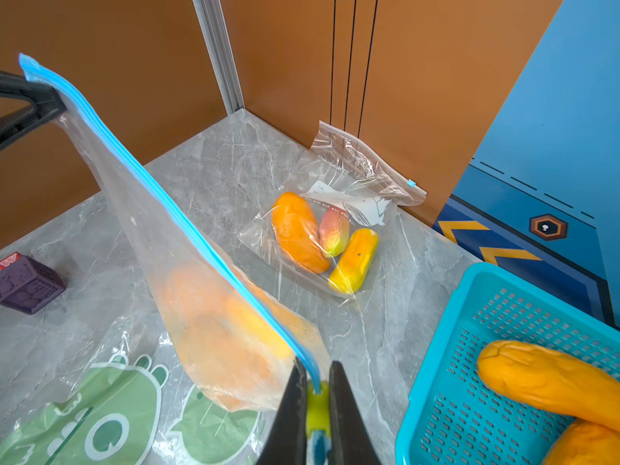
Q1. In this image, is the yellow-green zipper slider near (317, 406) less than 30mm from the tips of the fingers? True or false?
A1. True

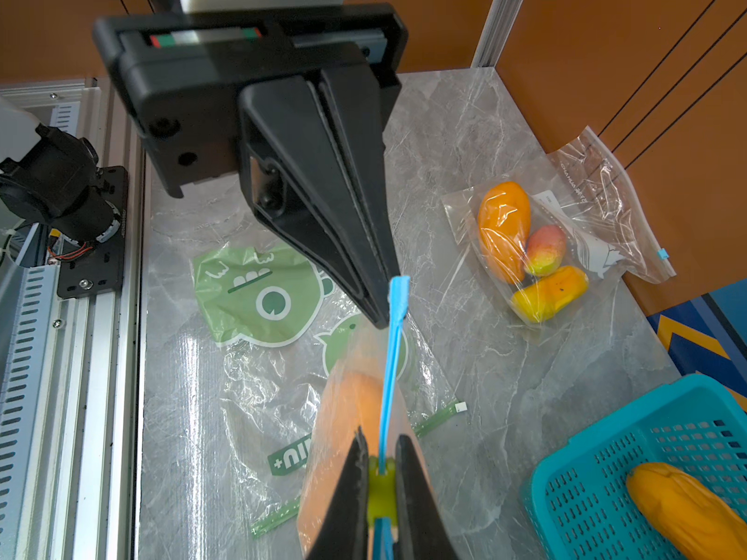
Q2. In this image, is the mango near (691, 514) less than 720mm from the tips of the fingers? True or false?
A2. True

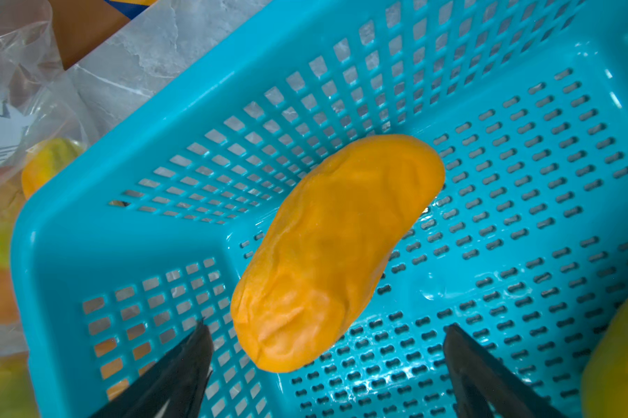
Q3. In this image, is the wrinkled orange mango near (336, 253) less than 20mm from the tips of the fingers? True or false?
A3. False

